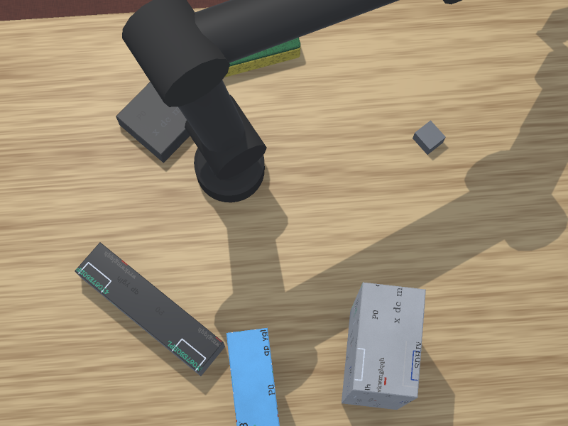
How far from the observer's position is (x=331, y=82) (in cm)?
110.7

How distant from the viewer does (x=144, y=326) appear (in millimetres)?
991

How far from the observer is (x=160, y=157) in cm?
106.5

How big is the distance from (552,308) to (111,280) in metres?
0.475

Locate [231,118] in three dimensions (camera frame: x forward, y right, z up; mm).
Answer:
(877, -49, 87)

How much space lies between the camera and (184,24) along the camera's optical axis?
71.6 cm

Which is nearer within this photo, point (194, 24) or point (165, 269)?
point (194, 24)

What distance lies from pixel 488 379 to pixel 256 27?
1.606ft

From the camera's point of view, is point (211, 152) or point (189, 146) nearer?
point (211, 152)

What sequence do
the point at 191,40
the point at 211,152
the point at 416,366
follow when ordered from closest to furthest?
the point at 191,40 → the point at 416,366 → the point at 211,152

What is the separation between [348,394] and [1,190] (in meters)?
0.456

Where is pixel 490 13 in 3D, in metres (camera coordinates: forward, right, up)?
(1.133, 0.245, 0.237)

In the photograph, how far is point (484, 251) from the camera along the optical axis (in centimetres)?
105.4

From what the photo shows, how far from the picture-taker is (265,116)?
3.594 feet

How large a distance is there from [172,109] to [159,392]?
12.22 inches

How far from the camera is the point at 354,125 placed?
1.093m

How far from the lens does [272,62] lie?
110.5 cm
